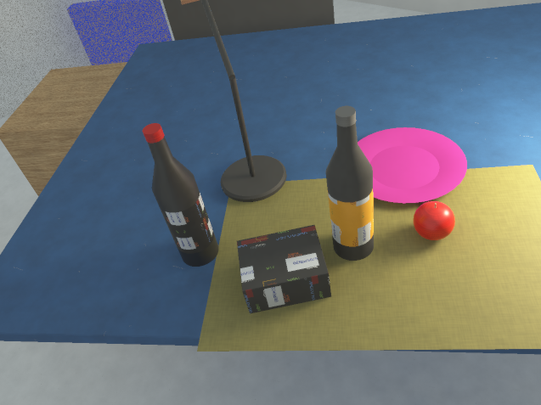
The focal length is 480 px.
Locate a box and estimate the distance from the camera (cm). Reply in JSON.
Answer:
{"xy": [283, 269], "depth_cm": 81.6}

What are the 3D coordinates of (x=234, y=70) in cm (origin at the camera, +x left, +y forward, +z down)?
(11.1, 150.2, -41.2)

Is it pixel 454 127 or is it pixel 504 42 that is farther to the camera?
pixel 504 42

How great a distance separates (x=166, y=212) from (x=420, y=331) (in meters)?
0.467

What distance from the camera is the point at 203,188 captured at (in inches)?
43.75

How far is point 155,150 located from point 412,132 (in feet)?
2.031

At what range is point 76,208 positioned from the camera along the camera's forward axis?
113.0 centimetres

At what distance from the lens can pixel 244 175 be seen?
1.092 meters

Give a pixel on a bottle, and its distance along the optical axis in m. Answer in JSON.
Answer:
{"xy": [350, 192], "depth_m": 0.774}

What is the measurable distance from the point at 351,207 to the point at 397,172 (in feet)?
0.948

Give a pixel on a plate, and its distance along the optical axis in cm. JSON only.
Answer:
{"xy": [413, 164], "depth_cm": 105.1}

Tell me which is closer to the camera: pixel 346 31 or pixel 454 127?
pixel 454 127

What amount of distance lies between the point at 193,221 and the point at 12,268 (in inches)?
17.66

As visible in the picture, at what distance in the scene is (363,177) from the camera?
76.4cm

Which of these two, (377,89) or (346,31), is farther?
(346,31)

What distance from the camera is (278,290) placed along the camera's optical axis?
80.9 cm

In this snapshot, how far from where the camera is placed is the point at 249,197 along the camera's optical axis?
40.89 inches

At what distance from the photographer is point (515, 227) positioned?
887mm

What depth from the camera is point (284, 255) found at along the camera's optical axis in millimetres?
837

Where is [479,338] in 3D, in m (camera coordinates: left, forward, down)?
(-0.322, 0.745, 0.210)
